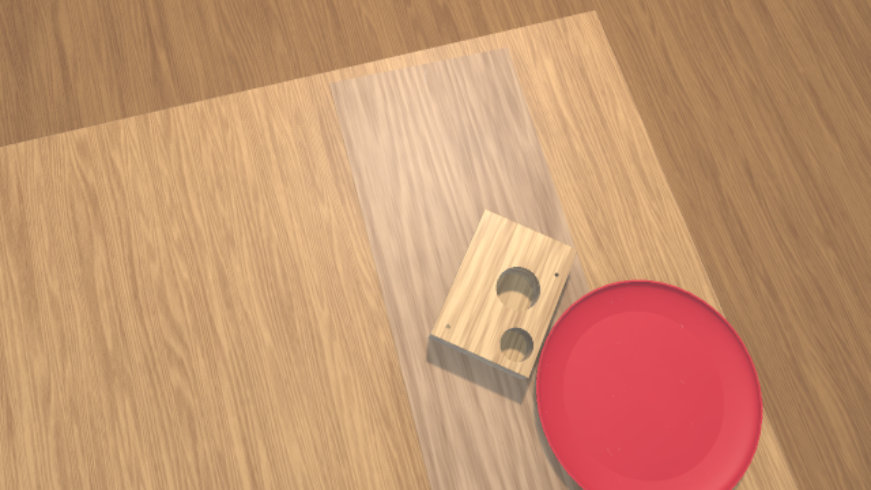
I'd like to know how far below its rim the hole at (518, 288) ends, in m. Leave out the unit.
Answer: 0.033
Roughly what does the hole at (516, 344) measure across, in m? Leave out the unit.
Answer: 0.033
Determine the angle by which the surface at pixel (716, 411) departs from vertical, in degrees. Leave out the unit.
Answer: 90
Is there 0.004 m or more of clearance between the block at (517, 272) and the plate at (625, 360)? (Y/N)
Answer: Y.
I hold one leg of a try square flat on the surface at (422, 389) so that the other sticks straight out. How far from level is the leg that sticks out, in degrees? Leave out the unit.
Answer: 90
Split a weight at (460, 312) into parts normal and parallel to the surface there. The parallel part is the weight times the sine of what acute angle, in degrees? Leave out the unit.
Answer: 0
